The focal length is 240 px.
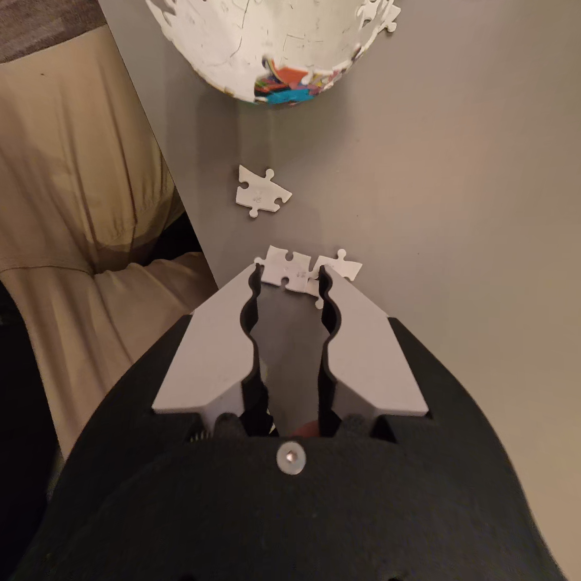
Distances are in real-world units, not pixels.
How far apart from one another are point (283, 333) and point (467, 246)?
129 mm

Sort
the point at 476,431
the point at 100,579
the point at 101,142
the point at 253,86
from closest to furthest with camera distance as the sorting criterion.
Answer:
the point at 100,579, the point at 476,431, the point at 253,86, the point at 101,142

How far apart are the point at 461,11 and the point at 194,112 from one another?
0.651 ft

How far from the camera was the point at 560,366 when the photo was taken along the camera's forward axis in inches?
5.72

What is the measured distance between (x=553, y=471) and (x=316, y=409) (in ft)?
0.457

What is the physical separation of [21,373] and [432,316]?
0.840 ft

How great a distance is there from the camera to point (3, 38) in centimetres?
103.2

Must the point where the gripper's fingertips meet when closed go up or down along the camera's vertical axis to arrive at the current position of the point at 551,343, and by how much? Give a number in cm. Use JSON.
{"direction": "down", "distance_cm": 4.7}

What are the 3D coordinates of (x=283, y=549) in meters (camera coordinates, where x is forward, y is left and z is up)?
(0.039, 0.001, -0.041)

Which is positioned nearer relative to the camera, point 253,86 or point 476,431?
point 476,431

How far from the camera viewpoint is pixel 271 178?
0.543 ft

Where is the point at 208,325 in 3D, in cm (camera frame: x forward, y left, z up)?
(8.8, 3.0, -1.3)

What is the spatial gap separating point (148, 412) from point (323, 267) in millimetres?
95

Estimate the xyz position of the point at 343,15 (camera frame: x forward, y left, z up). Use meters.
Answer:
(0.133, -0.029, 0.151)

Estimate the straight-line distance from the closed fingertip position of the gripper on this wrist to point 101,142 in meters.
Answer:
0.233

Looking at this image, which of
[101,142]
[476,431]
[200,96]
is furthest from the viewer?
[101,142]

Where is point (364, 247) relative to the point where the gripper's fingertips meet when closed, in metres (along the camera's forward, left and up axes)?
(0.006, -0.048, 0.013)

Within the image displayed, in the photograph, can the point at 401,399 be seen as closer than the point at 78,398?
Yes

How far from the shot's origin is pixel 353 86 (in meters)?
0.169

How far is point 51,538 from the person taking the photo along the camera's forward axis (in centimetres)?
4.2

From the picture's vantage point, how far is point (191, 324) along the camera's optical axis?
0.089m

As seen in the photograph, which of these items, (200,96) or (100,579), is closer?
(100,579)

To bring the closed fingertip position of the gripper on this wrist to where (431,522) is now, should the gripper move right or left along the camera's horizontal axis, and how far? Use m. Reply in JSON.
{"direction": "right", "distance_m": 0.024}

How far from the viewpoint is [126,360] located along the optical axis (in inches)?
7.47

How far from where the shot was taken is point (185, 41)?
0.398 ft

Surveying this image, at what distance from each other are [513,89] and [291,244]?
180mm

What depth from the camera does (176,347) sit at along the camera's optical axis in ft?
0.260
